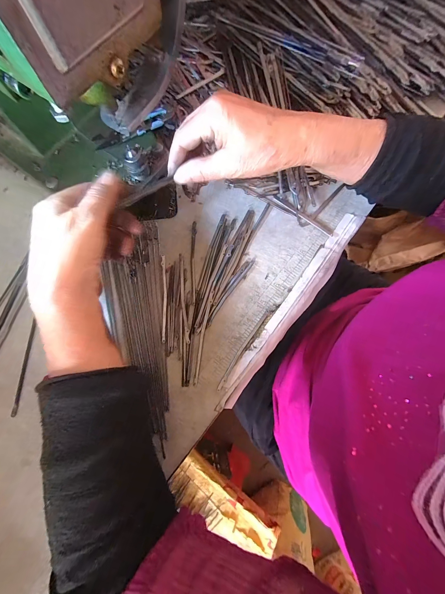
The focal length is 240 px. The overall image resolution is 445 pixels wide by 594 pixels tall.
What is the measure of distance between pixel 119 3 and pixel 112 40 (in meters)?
0.016

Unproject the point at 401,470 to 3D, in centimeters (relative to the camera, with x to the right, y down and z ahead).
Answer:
(11.0, 10.6, 14.8)

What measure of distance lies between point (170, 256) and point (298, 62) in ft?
0.888

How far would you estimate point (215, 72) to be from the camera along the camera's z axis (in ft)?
1.002

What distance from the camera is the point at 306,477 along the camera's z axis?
28.2 centimetres

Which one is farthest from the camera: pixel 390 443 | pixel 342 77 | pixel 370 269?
pixel 370 269

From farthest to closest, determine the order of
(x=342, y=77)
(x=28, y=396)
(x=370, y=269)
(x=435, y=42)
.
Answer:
(x=370, y=269) → (x=435, y=42) → (x=342, y=77) → (x=28, y=396)

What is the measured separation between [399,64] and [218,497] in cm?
66.7

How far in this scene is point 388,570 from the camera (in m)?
0.109

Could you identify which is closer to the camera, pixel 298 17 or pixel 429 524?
pixel 429 524

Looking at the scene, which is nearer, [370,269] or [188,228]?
[188,228]

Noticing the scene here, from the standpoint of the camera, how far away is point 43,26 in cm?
10.9

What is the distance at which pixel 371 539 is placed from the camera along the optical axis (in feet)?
0.401

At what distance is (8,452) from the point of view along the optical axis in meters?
0.233

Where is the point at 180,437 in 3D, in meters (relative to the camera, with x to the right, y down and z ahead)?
(-0.040, 0.136, 0.233)

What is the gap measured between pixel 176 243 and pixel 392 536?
27.4cm

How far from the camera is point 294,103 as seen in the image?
286 millimetres

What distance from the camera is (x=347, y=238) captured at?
27.7 cm

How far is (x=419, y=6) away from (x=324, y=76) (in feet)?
0.631

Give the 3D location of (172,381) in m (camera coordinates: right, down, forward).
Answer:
(-0.051, 0.086, 0.246)

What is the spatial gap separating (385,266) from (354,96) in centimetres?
35.2

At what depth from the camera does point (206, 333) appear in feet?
0.833

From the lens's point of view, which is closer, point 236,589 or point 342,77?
point 236,589
